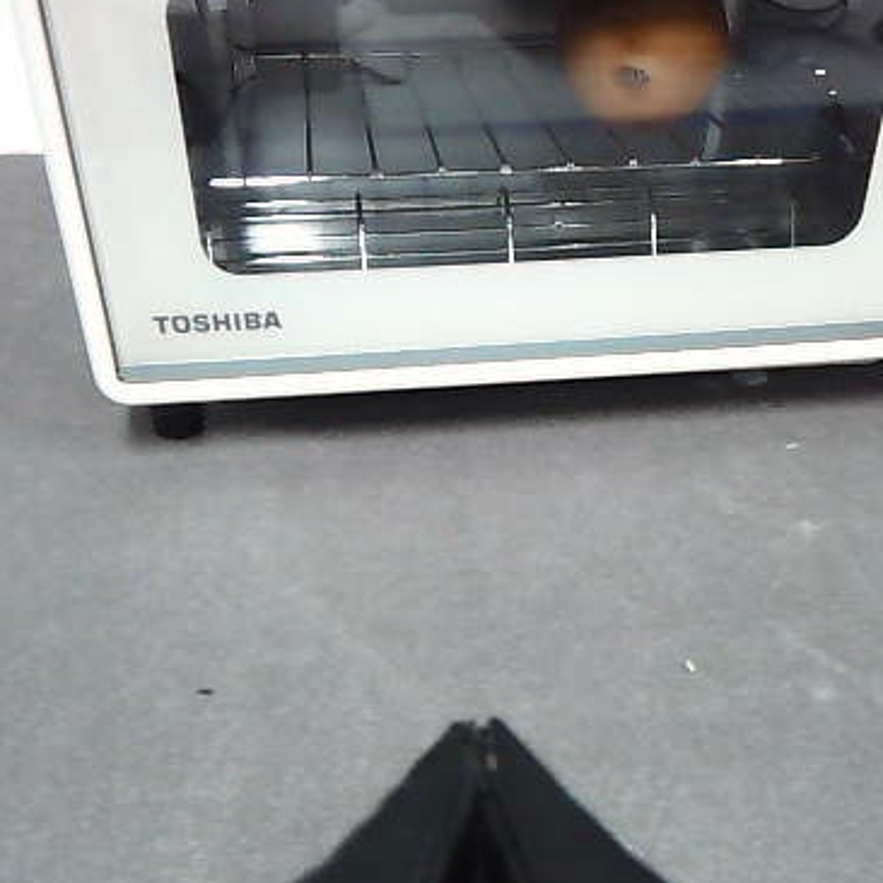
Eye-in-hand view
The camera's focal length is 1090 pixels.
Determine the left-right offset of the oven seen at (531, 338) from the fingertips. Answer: Right: 1.9 cm
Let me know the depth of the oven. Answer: 38.7 cm
